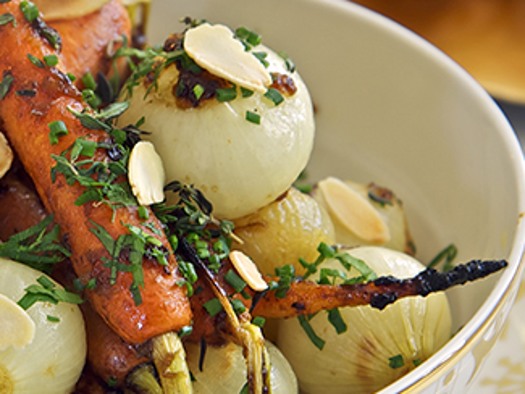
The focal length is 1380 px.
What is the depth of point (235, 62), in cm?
27.7
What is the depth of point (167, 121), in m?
0.280
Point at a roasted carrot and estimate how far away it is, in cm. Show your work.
Position in the image: (331, 296)
Opposite edges: (196, 315), (506, 264)
Size in pixels = √((506 − 196)² + (315 − 264)²) = 314 px
Actual size ≈ 6.3 cm
Depth = focal length × actual size ÷ size in pixels = 1380 × 6.3 ÷ 314 = 27.7 cm
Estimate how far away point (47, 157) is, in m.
0.281
